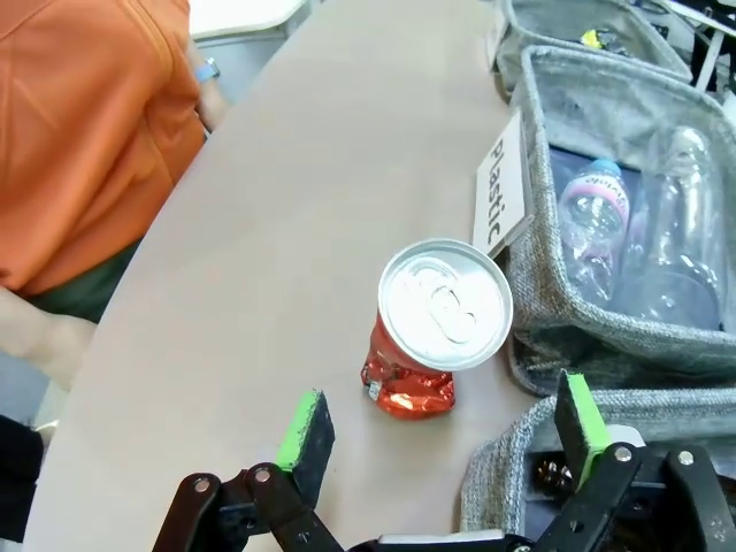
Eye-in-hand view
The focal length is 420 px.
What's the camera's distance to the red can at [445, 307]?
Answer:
Roughly 154 millimetres.
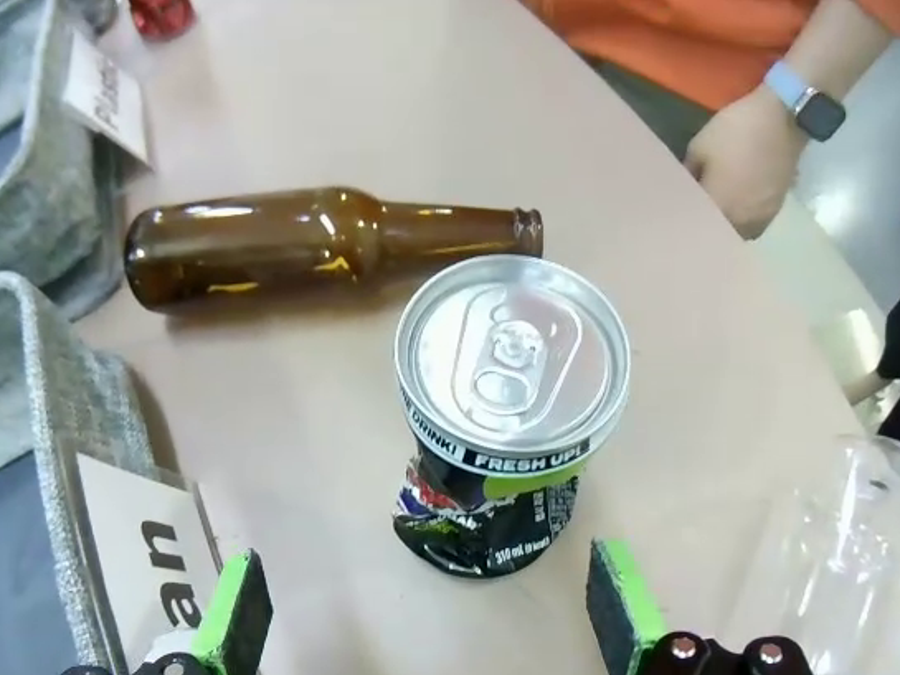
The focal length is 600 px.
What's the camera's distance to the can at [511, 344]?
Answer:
Roughly 134 millimetres.
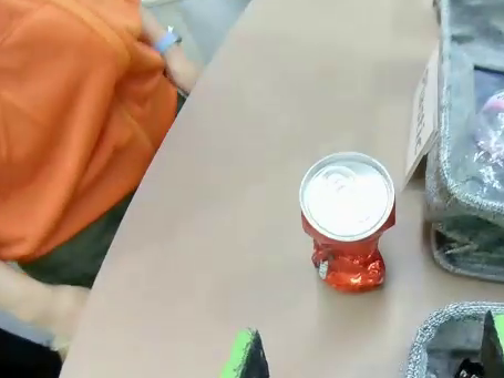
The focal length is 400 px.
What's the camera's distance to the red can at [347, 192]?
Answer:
Roughly 217 millimetres.
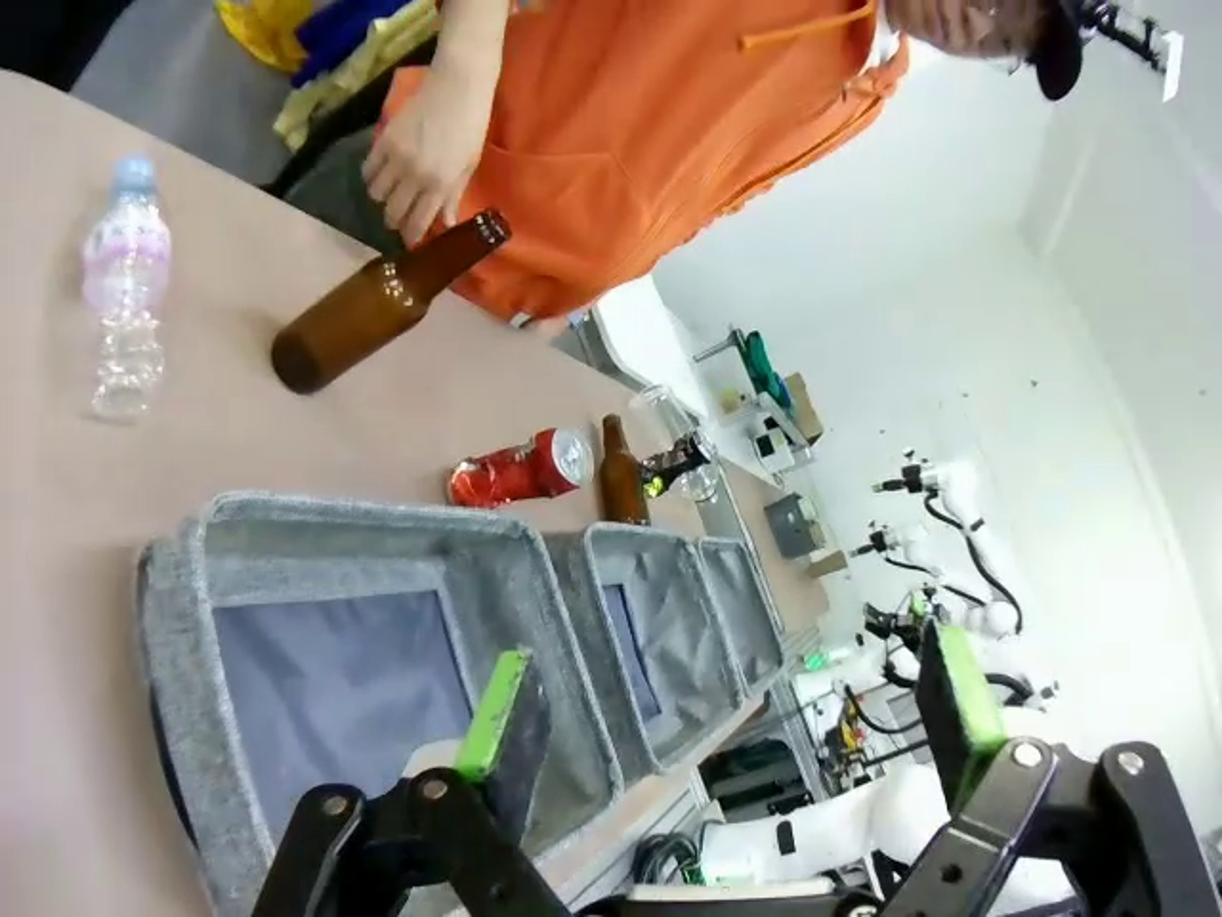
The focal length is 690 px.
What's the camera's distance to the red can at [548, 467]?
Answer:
Roughly 535 millimetres.
